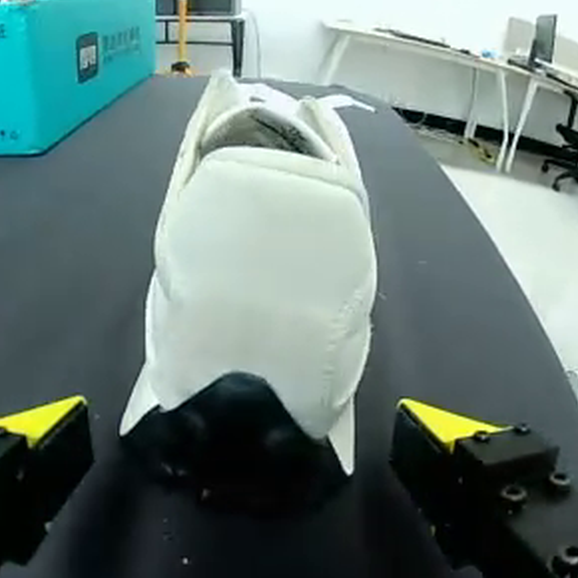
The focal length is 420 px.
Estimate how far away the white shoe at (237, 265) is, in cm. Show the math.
Real size ≈ 5.2 cm
Opposite edges: (156, 251), (376, 290)
Apparent size = sqrt((376 - 156)^2 + (290 - 251)^2) = 223 px
Depth = focal length * real size / apparent size = 420 * 5.2 / 223 = 9.8 cm
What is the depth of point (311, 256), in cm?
8.7
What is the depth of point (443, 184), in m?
0.379
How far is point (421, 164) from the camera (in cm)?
41.7
